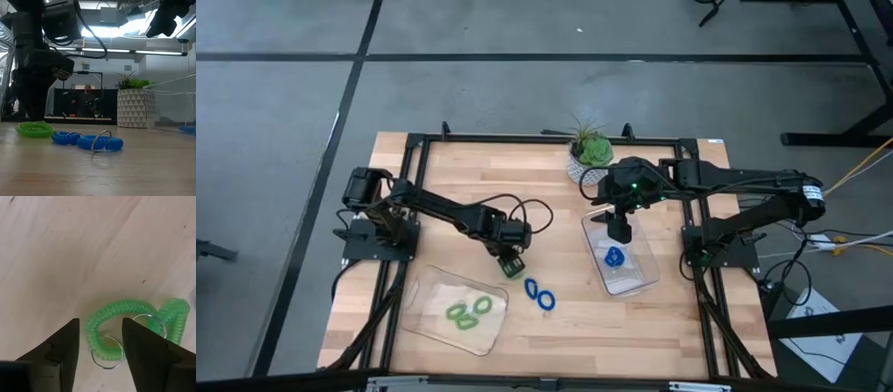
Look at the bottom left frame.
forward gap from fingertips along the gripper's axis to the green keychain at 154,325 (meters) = 0.008
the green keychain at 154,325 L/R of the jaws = right
